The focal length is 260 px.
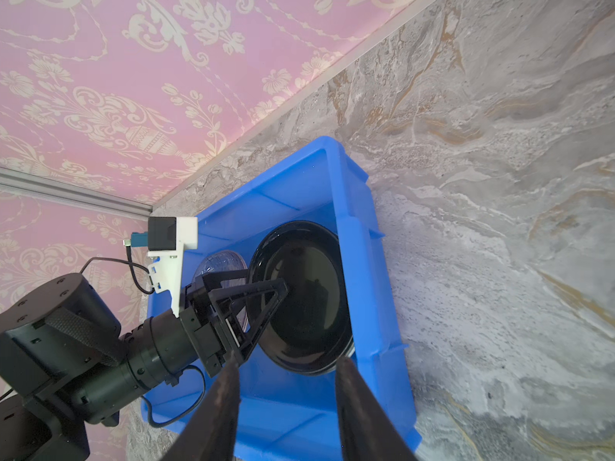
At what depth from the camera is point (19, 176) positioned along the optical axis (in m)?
0.540

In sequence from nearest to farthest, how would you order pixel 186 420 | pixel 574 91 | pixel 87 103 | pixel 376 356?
pixel 376 356
pixel 574 91
pixel 186 420
pixel 87 103

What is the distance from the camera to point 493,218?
0.757 feet

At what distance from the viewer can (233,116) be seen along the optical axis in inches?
18.36

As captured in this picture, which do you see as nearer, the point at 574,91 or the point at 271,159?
the point at 574,91

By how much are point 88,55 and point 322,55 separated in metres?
0.330

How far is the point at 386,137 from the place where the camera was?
304mm

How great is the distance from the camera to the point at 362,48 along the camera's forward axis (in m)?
0.352

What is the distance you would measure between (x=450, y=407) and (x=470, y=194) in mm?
168

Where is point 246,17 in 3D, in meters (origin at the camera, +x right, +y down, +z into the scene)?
(-0.078, -0.251, 0.317)

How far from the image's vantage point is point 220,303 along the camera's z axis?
228 millimetres

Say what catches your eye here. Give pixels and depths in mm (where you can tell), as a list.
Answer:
- clear plate (222, 259)
- blue plastic bin (362, 223): 198 mm
- black plate (307, 302): 294 mm

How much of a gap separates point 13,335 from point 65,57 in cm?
36.1

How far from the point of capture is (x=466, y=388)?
221 mm

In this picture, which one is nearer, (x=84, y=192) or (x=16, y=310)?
(x=16, y=310)

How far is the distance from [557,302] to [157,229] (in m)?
0.324

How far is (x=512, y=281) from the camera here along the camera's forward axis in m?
0.217

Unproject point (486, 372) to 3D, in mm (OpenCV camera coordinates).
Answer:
(137, 102, 216)
